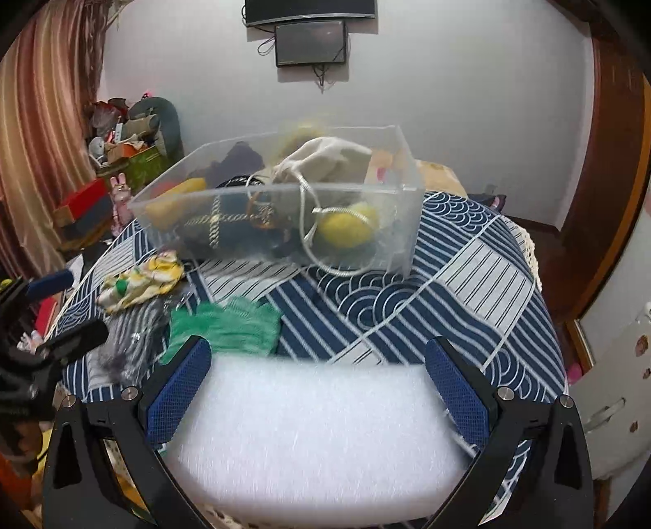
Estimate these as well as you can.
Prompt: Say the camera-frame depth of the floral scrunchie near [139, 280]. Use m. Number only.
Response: 0.159

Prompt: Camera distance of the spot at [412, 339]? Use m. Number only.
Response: 0.154

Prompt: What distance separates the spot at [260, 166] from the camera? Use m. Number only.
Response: 0.301

